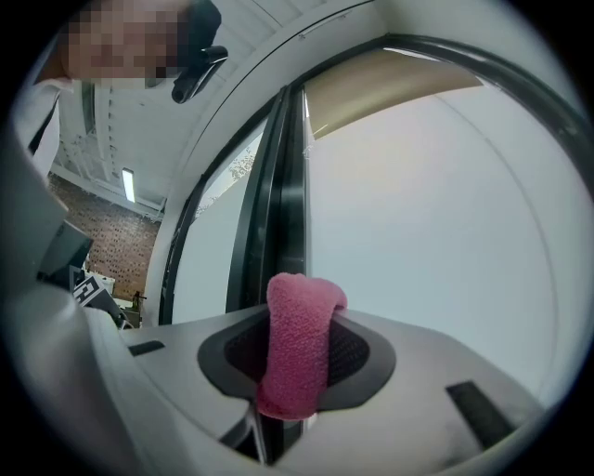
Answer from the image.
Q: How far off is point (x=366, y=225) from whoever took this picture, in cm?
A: approximately 21.4 centimetres
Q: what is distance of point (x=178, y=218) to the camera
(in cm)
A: approximately 197.2 centimetres
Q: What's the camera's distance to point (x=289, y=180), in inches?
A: approximately 13.8 inches
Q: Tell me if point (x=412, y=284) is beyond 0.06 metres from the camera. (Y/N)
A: Y
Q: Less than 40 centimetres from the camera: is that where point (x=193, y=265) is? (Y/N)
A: N
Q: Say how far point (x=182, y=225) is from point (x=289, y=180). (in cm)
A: approximately 165.8 centimetres
